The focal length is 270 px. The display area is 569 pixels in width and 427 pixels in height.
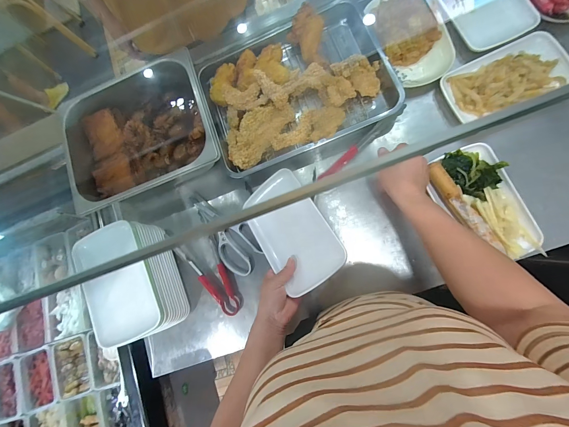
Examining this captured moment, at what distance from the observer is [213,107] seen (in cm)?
61.1

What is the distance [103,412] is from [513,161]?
1.261 m

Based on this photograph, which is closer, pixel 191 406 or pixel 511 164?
pixel 511 164

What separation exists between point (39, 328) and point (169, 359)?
679 millimetres

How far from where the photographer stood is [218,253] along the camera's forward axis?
56.7 centimetres

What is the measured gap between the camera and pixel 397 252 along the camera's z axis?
524 mm

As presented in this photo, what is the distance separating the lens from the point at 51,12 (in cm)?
170.8

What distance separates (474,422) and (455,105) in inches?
20.68

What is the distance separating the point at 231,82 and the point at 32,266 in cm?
110.4

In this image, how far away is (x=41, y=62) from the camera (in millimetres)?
1692

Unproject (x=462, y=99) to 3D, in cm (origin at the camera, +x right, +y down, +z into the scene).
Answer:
(33.7, -21.7, 50.6)

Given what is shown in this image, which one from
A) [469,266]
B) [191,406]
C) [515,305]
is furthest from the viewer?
[191,406]

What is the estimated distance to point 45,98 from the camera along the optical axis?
1.734 m

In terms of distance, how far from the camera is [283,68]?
566 mm

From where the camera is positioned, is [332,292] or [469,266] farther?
[332,292]

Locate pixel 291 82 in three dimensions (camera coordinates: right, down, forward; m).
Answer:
(0.015, -0.272, 0.557)

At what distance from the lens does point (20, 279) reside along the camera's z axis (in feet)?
3.501

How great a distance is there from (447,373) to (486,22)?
706 millimetres

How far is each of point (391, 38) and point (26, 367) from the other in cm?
144.6

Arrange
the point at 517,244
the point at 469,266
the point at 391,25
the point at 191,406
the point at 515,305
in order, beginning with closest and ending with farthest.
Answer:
the point at 515,305 → the point at 469,266 → the point at 517,244 → the point at 391,25 → the point at 191,406

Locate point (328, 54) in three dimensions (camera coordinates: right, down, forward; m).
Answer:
(0.099, -0.360, 0.605)

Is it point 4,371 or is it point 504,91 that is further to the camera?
point 4,371

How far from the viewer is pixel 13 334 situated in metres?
0.893
